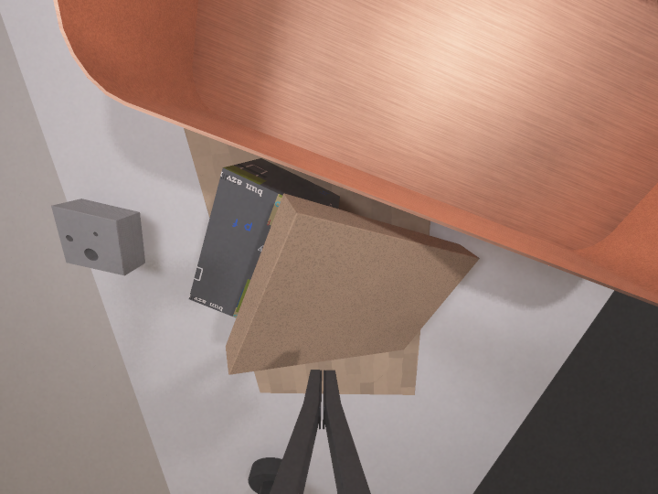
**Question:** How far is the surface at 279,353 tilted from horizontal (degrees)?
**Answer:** 31

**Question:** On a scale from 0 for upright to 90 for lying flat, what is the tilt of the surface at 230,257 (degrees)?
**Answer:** 90

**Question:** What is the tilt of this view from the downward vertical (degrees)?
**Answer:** 25

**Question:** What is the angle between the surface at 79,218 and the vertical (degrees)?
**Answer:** 89

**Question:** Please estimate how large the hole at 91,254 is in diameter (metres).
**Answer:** 0.014

